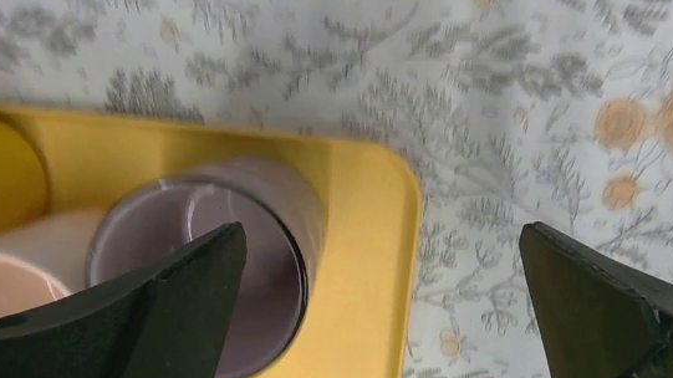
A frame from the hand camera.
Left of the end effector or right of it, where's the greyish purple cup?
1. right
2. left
2
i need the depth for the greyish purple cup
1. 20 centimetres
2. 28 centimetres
1
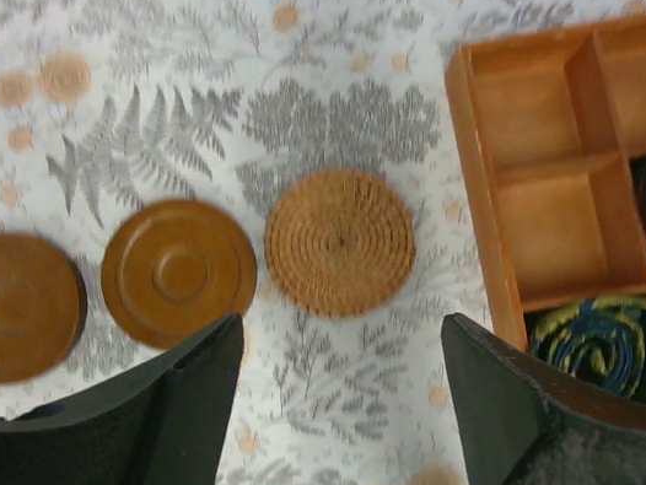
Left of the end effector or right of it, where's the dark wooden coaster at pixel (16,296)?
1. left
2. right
1
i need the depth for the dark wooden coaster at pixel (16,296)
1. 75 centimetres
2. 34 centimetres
2
